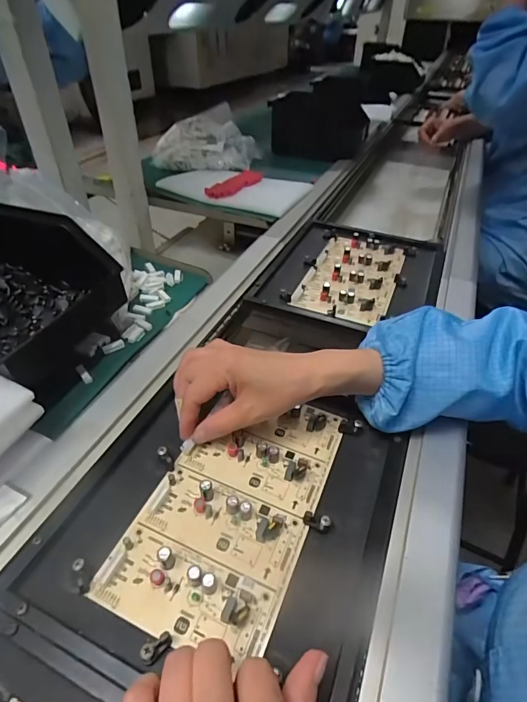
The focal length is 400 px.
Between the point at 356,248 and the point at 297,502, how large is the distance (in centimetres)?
46.3

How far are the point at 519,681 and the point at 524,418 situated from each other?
0.204 metres

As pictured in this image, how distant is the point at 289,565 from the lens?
29.6 cm

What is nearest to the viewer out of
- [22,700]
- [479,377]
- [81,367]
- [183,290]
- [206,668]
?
[206,668]

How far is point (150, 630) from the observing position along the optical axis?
26.4 cm

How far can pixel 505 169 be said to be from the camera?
3.489 ft

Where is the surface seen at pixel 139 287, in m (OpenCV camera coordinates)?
(-0.161, -0.083, 0.523)

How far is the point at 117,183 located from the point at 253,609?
0.675 m

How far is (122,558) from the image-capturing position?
0.295 m

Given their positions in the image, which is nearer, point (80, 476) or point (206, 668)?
point (206, 668)

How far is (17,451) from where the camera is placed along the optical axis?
343mm

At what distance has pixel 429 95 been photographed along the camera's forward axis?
7.826 ft

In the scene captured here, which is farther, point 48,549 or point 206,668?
point 48,549

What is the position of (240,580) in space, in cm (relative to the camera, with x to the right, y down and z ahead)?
(-1.6, 16.3, 28.7)

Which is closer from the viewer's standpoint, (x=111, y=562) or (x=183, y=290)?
(x=111, y=562)

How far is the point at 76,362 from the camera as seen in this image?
0.421 m

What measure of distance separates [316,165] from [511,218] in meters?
0.525

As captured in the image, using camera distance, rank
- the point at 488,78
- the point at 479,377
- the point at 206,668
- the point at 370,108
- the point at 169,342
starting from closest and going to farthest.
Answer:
1. the point at 206,668
2. the point at 479,377
3. the point at 169,342
4. the point at 488,78
5. the point at 370,108

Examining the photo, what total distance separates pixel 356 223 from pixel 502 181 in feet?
1.335

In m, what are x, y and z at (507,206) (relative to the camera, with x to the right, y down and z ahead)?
(0.645, -0.381, 1.066)

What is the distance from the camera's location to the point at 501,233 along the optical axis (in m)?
1.025

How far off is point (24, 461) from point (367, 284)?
465 millimetres

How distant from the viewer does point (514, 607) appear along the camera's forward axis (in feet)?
0.771
